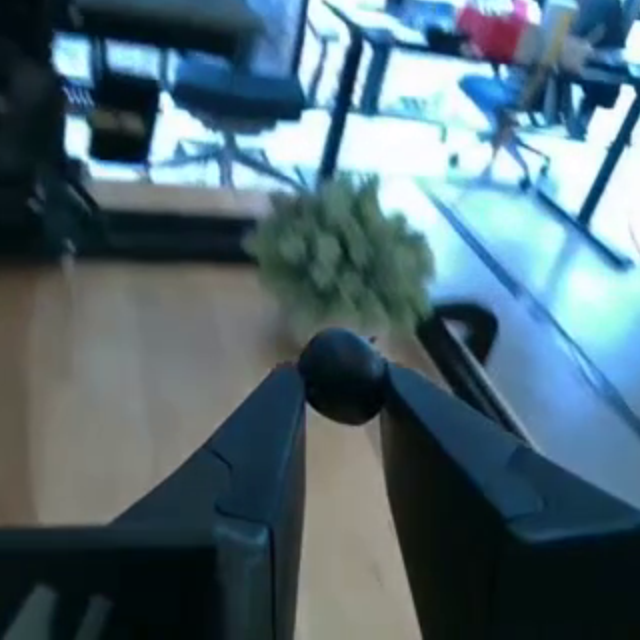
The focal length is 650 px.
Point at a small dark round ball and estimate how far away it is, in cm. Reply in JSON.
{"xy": [341, 361], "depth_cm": 10.9}
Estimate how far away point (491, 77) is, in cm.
361.2
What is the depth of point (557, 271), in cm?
294.1
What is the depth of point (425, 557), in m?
0.081
